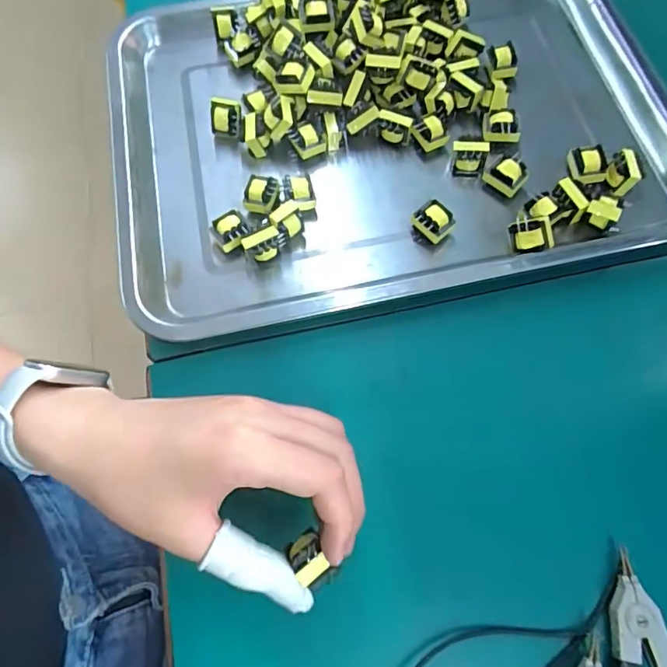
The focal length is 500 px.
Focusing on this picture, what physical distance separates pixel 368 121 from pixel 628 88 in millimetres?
192

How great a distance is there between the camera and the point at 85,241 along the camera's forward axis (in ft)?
6.314

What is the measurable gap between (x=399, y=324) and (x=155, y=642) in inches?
11.68

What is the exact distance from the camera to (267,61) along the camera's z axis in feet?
1.214

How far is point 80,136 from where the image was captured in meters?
1.717

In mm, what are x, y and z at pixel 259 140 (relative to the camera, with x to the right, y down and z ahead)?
(-53, -138, 361)

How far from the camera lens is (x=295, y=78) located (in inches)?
13.69

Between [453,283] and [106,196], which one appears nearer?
[453,283]

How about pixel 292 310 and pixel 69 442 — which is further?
pixel 292 310

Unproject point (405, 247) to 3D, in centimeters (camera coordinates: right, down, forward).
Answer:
(4.9, -5.9, 34.4)

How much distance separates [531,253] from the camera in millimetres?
315

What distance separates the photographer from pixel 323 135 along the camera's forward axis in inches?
14.31

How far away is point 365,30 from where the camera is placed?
350mm

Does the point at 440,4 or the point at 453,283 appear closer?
the point at 453,283

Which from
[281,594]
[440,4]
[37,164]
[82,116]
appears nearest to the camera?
[281,594]

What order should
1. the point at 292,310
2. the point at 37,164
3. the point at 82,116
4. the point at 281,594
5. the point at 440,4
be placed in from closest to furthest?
the point at 281,594 < the point at 292,310 < the point at 440,4 < the point at 82,116 < the point at 37,164

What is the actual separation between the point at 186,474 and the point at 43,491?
0.740 feet

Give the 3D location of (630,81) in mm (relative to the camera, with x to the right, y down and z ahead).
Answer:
(216, -183, 367)

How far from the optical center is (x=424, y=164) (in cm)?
37.1

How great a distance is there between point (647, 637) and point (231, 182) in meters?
0.363

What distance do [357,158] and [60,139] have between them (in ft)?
5.847

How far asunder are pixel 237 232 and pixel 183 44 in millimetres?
197

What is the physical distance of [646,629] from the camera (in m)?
0.249
